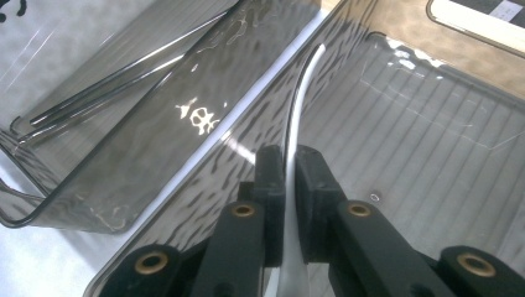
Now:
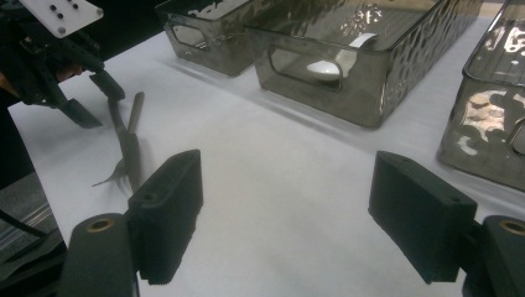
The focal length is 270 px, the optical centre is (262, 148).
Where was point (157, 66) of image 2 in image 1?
out of view
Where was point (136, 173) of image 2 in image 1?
out of view
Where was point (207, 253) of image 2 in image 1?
out of view
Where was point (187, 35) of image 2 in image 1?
out of view
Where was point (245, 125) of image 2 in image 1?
out of view
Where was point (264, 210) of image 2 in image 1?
out of view
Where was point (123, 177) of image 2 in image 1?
out of view
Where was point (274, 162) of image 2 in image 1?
out of view
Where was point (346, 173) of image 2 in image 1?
out of view
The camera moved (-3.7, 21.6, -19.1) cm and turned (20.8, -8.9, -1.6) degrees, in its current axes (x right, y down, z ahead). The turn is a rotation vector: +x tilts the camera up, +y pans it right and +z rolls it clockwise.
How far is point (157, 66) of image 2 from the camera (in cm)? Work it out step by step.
Same point in image 1: out of view, so can't triangulate
Depth by eye ≈ 42.6 cm
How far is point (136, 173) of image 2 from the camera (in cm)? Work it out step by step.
Same point in image 1: out of view, so can't triangulate
Depth by eye ≈ 26.4 cm
